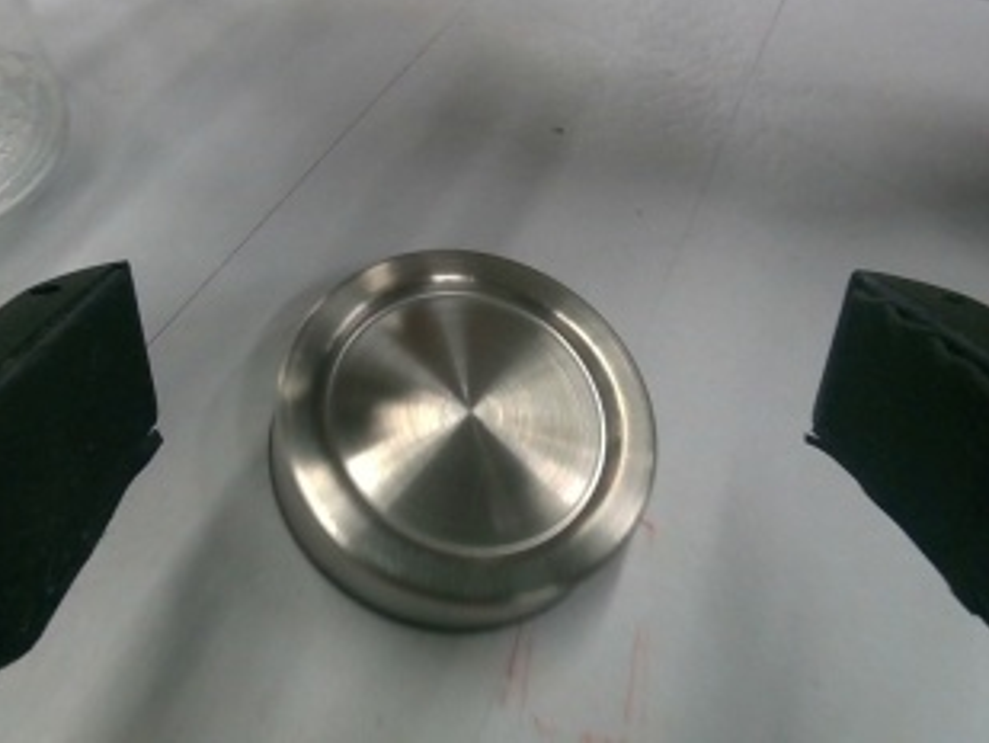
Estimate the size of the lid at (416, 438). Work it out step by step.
Physical size: about 7.1 cm
Endpoints: (273, 438), (651, 438)
Size in the image = 651 - 273 = 378 px
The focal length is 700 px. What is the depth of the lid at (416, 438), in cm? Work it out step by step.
Depth = focal length * physical size / size in the image = 700 * 7.1 / 378 = 13.1 cm
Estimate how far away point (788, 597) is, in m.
0.143
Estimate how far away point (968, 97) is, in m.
0.257
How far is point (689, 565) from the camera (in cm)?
14.2
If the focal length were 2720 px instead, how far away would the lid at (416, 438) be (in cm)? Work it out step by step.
Depth = focal length * physical size / size in the image = 2720 * 7.1 / 378 = 51.1 cm
